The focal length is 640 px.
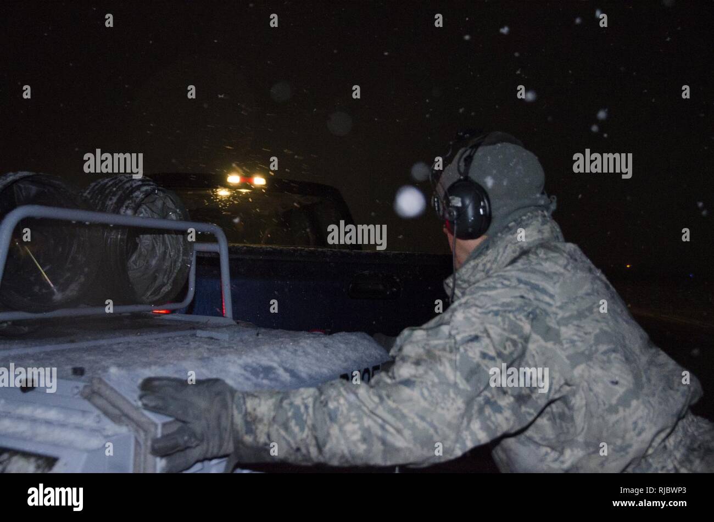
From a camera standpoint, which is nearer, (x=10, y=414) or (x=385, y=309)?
(x=10, y=414)

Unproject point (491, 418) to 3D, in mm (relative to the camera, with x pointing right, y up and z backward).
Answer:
(360, -421, -1697)

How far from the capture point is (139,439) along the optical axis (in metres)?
1.40

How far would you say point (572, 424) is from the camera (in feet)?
6.24

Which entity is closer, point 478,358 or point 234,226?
point 478,358

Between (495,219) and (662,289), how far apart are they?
5003cm

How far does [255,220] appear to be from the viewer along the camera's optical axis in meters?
4.97

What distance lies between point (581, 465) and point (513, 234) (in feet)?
2.44

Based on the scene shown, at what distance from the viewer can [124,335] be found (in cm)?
215

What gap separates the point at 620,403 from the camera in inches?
72.1

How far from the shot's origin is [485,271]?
2137 mm

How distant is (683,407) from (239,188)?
353cm

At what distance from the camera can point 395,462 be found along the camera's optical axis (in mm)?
1636

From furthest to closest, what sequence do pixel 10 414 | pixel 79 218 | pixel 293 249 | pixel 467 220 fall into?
pixel 293 249 > pixel 467 220 > pixel 79 218 > pixel 10 414

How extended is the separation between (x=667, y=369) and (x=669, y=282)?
71.5 m

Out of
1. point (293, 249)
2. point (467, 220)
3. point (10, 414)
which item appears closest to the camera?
point (10, 414)

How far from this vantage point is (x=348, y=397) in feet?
5.46

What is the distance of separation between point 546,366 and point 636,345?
38 cm

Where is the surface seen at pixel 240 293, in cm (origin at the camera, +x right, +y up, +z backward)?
(-56, -15, -304)

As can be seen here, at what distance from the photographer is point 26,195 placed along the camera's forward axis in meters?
2.11

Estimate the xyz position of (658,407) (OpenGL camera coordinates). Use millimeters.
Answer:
(895, -436, -1887)

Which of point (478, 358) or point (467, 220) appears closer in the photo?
point (478, 358)

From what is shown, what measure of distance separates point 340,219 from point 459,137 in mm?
2735
